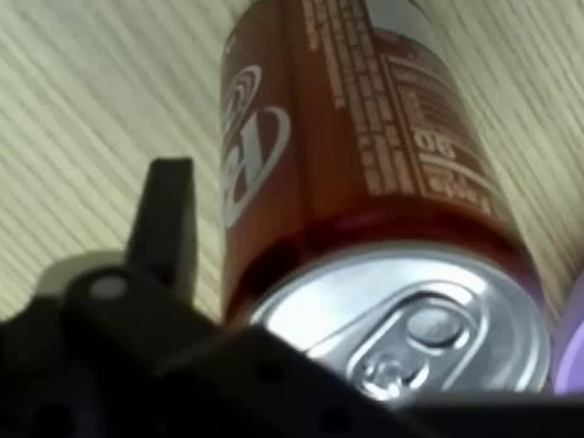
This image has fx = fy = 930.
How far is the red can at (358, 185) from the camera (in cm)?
17.6
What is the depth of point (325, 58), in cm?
19.3
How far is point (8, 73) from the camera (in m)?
0.24
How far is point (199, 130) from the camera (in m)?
0.26
